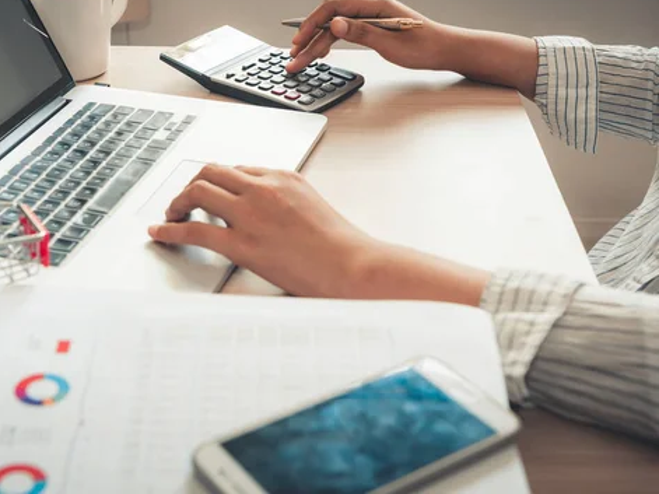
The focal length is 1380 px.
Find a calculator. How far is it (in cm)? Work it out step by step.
Position in the image: (259, 72)
Edges: (161, 53), (351, 94)
Size in pixels = sqrt((351 - 161)^2 + (94 - 53)^2) = 194 px
Actual size ≈ 17.4 cm
Distance = focal length * actual size / size in pixels = 1380 * 17.4 / 194 = 123.8 cm
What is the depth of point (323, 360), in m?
0.827
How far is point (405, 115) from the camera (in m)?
1.180
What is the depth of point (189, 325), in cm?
84.8
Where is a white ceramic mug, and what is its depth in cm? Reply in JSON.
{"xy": [77, 13], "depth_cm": 120.9}
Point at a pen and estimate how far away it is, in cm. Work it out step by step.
Position in the image: (371, 21)
Edges: (280, 23), (421, 24)
Size in pixels = sqrt((421 - 280)^2 + (24 - 23)^2) = 141 px
Actual size ≈ 12.7 cm
Distance = focal length * actual size / size in pixels = 1380 * 12.7 / 141 = 124.3 cm
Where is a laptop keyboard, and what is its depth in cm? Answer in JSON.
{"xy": [88, 170], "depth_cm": 105.2}
